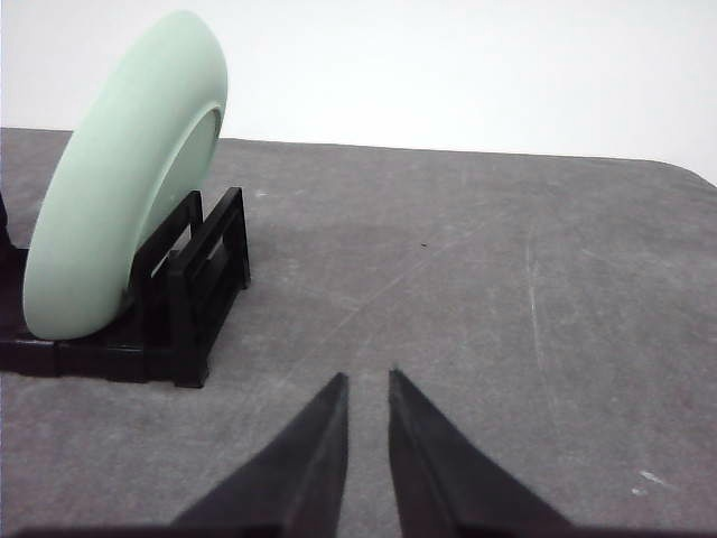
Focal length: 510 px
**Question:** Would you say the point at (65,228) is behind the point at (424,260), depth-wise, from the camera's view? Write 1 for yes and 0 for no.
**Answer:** 0

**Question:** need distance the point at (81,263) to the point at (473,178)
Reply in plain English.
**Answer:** Measured point to point, the point at (81,263) and the point at (473,178) are 482 mm apart.

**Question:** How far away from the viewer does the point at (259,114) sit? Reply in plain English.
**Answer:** From the viewpoint of this photo, the point at (259,114) is 705 mm away.

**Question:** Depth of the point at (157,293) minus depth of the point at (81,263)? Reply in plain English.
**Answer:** Seen from the camera, the point at (157,293) lies further off than the point at (81,263) by about 63 mm.

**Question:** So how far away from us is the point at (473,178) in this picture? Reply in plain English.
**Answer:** The distance between the lens and the point at (473,178) is 618 mm.

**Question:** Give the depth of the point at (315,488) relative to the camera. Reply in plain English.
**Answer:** From the lens, the point at (315,488) is about 78 mm away.

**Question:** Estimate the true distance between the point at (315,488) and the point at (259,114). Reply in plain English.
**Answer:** A string stretched from the point at (315,488) to the point at (259,114) would measure 688 mm.

